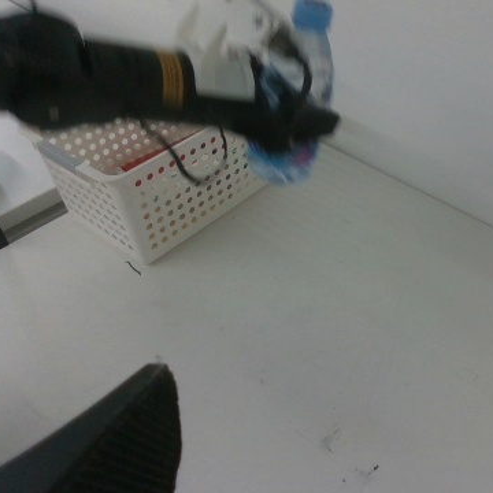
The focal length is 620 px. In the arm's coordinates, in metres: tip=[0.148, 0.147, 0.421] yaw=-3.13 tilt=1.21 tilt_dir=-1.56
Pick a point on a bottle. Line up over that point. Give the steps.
Bottle: at (296, 82)
Going straight down, the gripper lands: below the picture
Gap right in the picture: about -0.037 m
Gap up in the picture: about 0.374 m
Picture right, in the arm's axes = (cos(yaw), sin(yaw)) = (cos(-3.13), sin(-3.13)) = (-1.000, -0.012)
Picture up, in the arm's axes = (-sin(yaw), cos(yaw)) = (0.012, -1.000)
Move = gap right * picture right + gap up * picture up = -0.037 * (-1.000, -0.012) + 0.374 * (0.012, -1.000) = (0.041, -0.374) m
Target = tip + move = (0.148, 0.147) + (0.041, -0.374) = (0.189, -0.227) m
Length of the move = sqrt(0.041^2 + (-0.374)^2) = 0.376 m
Already lined up (within 0.02 m)? 0.376 >= 0.02, so no
